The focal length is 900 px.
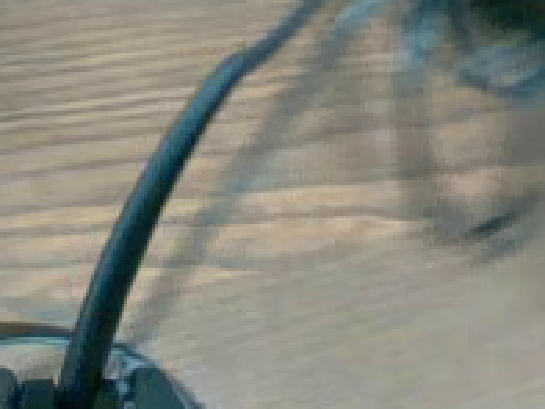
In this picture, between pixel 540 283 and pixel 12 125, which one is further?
pixel 540 283

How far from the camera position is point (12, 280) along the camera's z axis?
1.198ft

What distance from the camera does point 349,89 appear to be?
1.489ft

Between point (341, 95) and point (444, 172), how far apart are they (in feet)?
0.202

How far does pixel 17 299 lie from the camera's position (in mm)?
364

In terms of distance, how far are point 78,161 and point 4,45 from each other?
0.208ft

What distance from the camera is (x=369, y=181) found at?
0.445 m

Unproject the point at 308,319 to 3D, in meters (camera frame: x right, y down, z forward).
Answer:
(0.013, 0.049, 0.414)

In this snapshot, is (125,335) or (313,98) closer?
(125,335)

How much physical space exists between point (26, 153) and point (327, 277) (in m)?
0.146

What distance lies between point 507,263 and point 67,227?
0.212m

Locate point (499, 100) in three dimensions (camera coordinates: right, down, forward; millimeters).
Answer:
(112, -54, 487)

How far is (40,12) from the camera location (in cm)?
39.8

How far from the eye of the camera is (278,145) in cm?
43.0

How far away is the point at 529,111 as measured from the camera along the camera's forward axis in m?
0.492

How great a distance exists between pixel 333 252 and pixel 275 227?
29mm

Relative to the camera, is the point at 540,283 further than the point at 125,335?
Yes

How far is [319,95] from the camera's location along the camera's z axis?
0.446 m

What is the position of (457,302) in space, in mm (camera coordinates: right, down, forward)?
(81, 44, 446)

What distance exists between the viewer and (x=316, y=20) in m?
0.457

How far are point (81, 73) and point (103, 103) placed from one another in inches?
0.68
